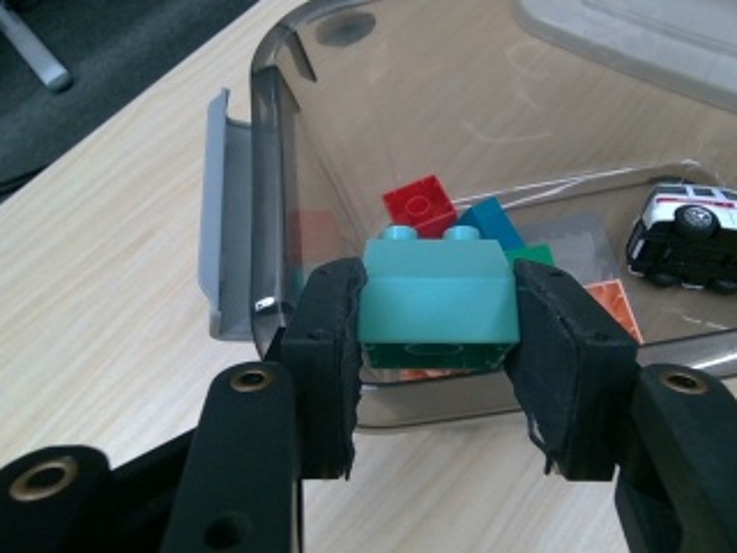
### Of the red brick at 420,206 and the toy car at 712,233, which sits deeper in the scene?
A: the red brick B: the toy car
A

### Quick sanity check: the blue brick at 489,217 more than 60 cm out from the camera?
A: No B: Yes
A

### Camera distance of point 622,319?
A: 21.4 cm B: 12.3 cm C: 7.1 cm D: 4.1 cm
A

### Say the depth of point 305,63.
A: 19.7 cm B: 31.1 cm
A

### Compare the depth of point 79,199 and point 418,339; which is closer to the camera?
A: point 418,339 B: point 79,199
A

### Please tell me the depth of point 376,107 as seen from the camera.
A: 31.8 cm B: 18.5 cm C: 94.7 cm D: 54.9 cm
A

### Which has more distance from the camera: point 95,250 or point 500,307?
A: point 500,307 B: point 95,250
B

